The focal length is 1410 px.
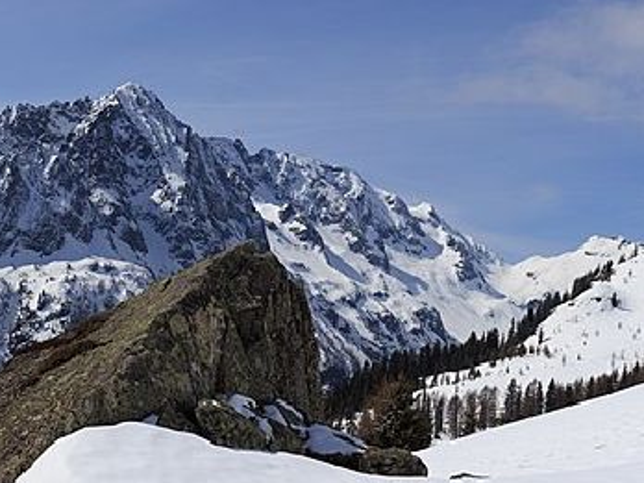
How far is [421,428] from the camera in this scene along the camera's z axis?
2040 inches

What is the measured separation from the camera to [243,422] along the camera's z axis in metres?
26.6

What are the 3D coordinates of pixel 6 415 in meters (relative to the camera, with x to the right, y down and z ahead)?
(-5.69, 3.14, 25.06)

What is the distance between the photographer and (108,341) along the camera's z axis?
2718 cm

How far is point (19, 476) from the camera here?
70.8 ft

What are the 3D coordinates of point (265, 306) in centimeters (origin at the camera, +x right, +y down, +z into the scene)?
(-131, 147, 3136)

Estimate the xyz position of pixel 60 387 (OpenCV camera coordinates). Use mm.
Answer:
(-4749, 2656, 25202)

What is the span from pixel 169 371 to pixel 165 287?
4.02 metres

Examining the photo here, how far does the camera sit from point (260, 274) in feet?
104

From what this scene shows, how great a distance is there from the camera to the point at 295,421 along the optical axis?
92.0ft

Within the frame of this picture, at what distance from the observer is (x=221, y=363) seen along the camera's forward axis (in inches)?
1100

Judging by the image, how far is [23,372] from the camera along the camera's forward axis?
27.4m

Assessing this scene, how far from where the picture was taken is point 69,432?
23.6 meters

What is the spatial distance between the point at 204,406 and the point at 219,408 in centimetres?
29
